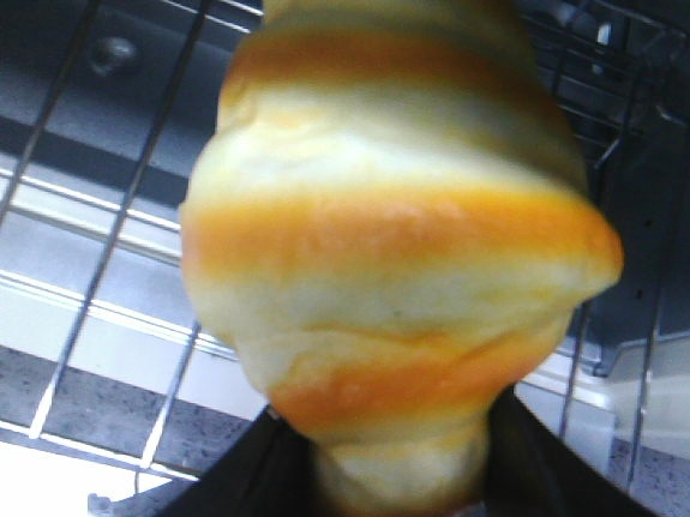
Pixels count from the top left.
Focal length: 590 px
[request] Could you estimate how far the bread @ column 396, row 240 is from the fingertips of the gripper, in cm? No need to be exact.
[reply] 5
